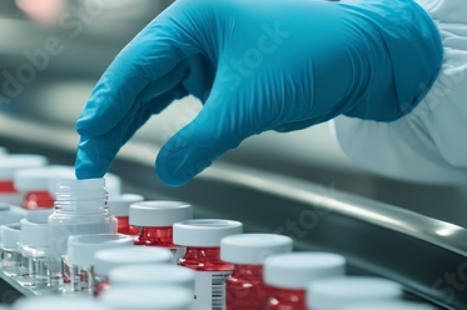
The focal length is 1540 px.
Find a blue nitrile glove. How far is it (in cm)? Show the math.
Location: (259, 73)
Edges: (79, 118), (437, 35)
Apparent span = √((437 − 79)² + (118 − 35)²) = 367 px
True span ≈ 16.6 cm
Depth = focal length × true span / apparent span = 1540 × 16.6 / 367 = 69.7 cm
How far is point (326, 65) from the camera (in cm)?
68.7
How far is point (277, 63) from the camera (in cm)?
67.5
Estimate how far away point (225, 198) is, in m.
0.821
